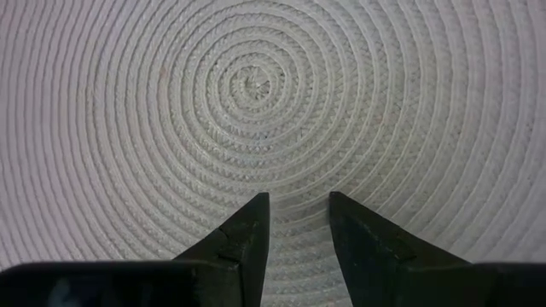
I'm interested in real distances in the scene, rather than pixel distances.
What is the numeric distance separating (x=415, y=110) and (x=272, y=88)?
54 millimetres

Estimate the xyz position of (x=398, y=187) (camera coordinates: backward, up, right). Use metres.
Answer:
(-0.100, -0.011, 0.045)

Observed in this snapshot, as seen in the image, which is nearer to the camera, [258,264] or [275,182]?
[258,264]

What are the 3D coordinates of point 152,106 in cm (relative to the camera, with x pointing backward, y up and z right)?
(-12.0, 2.2, -5.4)

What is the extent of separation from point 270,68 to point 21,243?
14.4cm

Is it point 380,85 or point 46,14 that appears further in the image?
point 46,14

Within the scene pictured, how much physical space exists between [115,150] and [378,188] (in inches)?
4.43

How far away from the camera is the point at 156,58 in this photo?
12.1 cm

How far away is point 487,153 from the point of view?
0.095 metres

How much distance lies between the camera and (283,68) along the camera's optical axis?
0.109 meters

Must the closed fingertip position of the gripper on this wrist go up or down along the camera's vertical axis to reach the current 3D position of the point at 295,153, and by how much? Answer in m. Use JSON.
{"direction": "up", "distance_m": 0.020}

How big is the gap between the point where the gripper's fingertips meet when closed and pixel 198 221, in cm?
4.3

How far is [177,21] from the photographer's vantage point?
0.392ft

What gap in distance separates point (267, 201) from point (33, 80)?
5.17 inches

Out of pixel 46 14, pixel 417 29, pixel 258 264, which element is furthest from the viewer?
pixel 46 14

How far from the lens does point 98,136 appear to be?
0.125 m

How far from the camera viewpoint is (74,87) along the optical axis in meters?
0.129

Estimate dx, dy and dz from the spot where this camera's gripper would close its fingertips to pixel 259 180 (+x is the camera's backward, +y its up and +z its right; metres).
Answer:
(-0.001, 0.009, -0.016)

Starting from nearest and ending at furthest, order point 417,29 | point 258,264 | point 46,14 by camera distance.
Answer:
point 258,264 < point 417,29 < point 46,14

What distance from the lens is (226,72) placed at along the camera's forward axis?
11.4 cm

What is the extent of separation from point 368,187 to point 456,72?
51 millimetres

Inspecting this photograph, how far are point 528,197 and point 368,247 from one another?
0.066m

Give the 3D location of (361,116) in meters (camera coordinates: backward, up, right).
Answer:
(-0.103, 0.015, 0.032)

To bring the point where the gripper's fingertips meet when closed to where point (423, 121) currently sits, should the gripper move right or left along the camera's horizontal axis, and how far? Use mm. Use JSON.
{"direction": "right", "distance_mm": 43}

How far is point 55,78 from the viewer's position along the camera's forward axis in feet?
0.429

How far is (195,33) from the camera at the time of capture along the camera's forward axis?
11.8 centimetres
